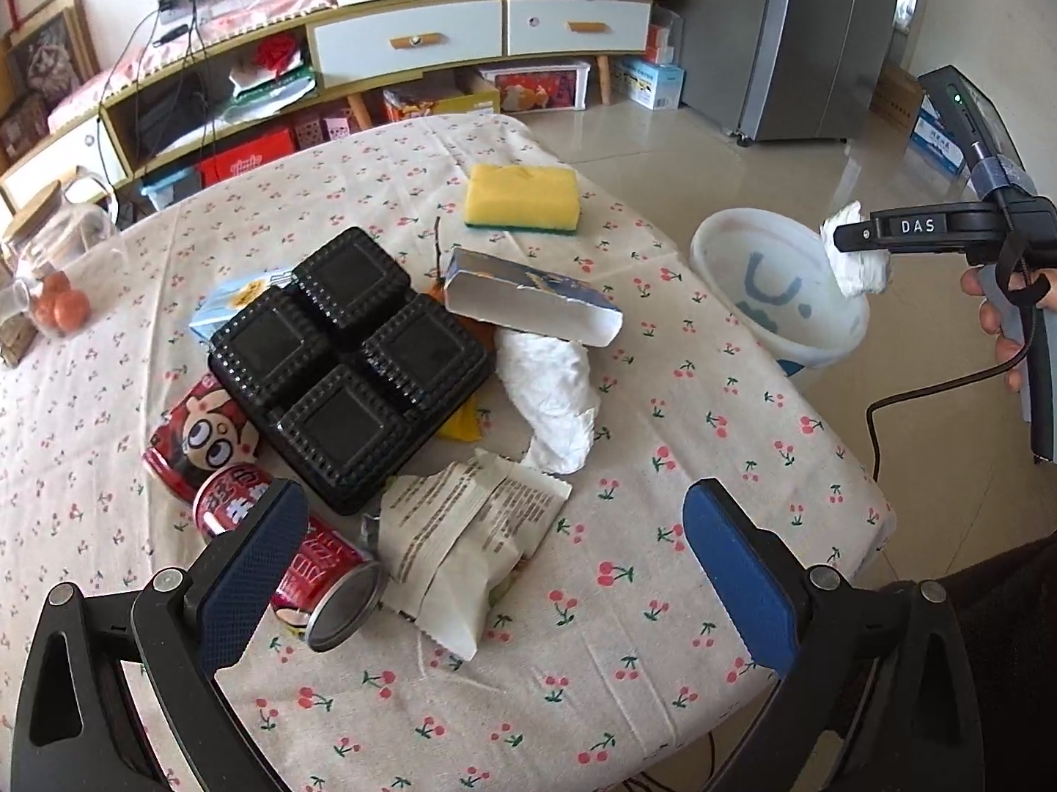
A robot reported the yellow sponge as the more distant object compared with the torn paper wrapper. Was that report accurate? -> Yes.
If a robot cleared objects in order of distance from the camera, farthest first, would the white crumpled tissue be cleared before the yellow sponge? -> No.
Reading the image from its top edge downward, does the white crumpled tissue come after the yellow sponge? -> Yes.
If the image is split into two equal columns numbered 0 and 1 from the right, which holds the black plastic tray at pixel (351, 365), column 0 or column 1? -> Column 1.
